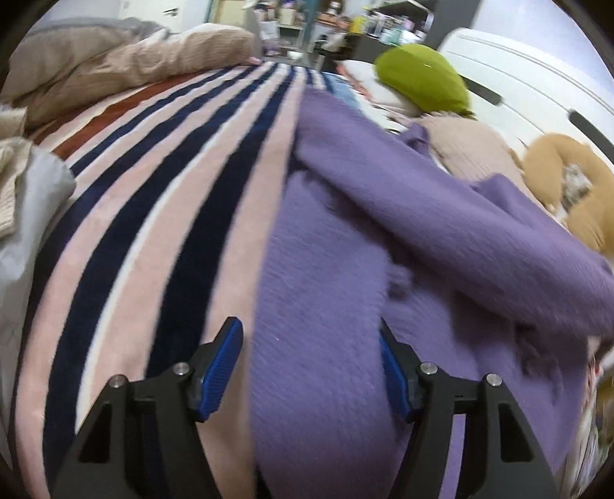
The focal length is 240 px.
please estimate depth for the striped bed at (150, 197)
I need it in cm. Round it. Answer in a sentence.
The camera sees the striped bed at (150, 197) at a depth of 18 cm.

